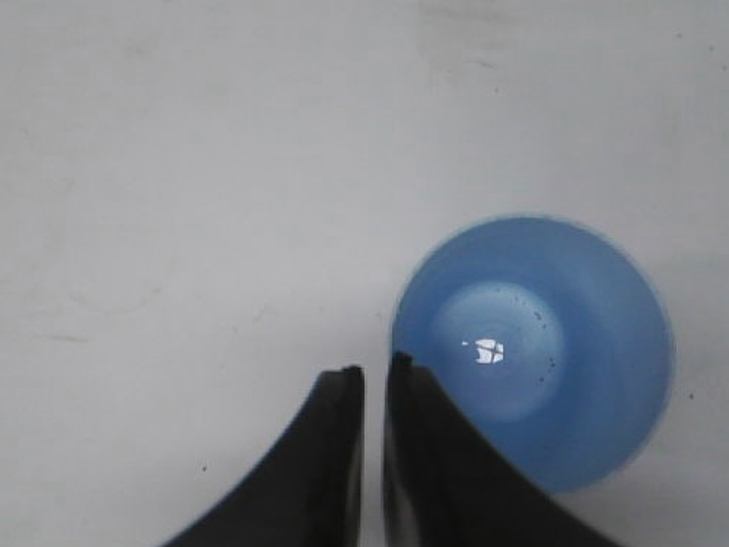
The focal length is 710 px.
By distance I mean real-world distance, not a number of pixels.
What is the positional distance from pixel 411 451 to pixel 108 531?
21.1 cm

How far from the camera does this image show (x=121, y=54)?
11.28 inches

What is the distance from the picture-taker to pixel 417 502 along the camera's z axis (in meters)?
0.09

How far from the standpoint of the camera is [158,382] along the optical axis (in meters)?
0.27

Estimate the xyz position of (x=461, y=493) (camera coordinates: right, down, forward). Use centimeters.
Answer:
(1.1, 2.4, 8.0)

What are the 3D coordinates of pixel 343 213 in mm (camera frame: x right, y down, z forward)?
(-8, -23, 276)

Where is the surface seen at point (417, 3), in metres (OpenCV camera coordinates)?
(0.021, -0.108, 0.283)

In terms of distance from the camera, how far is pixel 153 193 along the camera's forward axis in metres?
0.28

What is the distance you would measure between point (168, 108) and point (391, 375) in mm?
200

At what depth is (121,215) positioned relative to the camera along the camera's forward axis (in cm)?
27.9

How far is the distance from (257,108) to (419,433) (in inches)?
8.25

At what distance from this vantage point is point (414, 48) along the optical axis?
28.1 cm

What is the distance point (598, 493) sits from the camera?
0.26m

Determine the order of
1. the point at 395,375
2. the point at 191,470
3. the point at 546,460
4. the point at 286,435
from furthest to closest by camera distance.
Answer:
the point at 191,470
the point at 546,460
the point at 395,375
the point at 286,435

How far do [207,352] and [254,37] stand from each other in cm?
12.6

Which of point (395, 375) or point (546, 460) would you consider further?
point (546, 460)

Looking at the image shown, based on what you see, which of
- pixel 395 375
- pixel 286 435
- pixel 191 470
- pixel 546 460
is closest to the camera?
pixel 286 435

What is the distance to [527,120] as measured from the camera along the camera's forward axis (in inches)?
10.87

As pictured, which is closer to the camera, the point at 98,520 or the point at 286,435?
the point at 286,435

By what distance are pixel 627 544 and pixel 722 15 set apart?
0.665 feet

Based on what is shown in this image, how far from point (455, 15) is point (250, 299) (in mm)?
138

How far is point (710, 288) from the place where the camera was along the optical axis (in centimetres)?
26.6

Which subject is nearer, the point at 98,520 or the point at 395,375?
the point at 395,375
